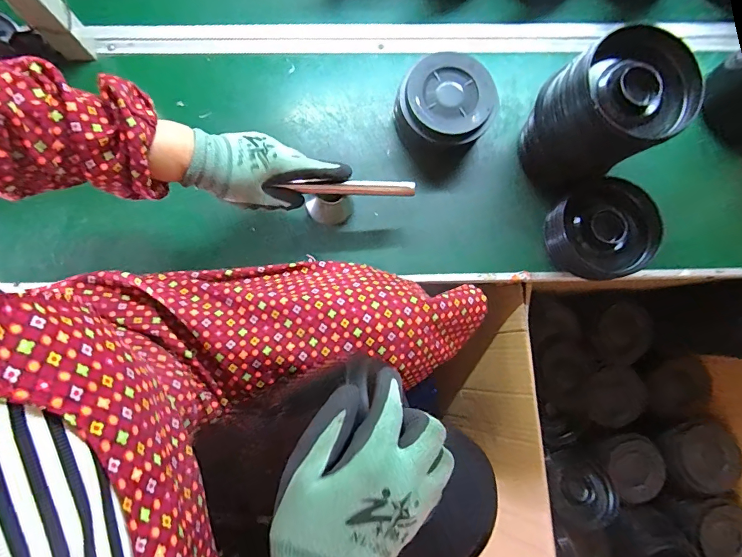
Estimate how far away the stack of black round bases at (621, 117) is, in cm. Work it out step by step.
Edge pixels: (517, 152), (695, 56)
True size: about 24.1 cm
Size in the image = sqrt((695 - 517)^2 + (152 - 56)^2) = 202 px
Focal length: about 400 px
Depth = focal length * true size / size in the image = 400 * 24.1 / 202 = 47.7 cm
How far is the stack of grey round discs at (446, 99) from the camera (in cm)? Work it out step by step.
Edge pixels: (395, 100), (499, 99)
True size: about 13.6 cm
Size in the image = sqrt((499 - 395)^2 + (100 - 99)^2) = 104 px
Depth = focal length * true size / size in the image = 400 * 13.6 / 104 = 52.3 cm
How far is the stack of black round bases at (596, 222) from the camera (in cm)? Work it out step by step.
Edge pixels: (543, 228), (663, 228)
True size: about 15.2 cm
Size in the image = 663 - 543 = 120 px
Depth = focal length * true size / size in the image = 400 * 15.2 / 120 = 50.7 cm
